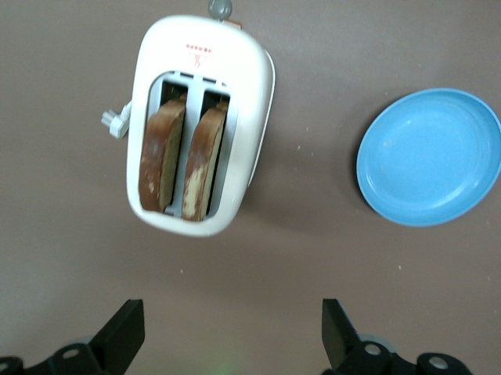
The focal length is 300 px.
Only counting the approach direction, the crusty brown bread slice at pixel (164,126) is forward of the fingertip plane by 10.5 centimetres.
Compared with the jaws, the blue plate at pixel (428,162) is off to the right.
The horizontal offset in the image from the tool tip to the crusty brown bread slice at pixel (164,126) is 6.6 centimetres left.
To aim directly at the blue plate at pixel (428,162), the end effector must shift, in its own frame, up.
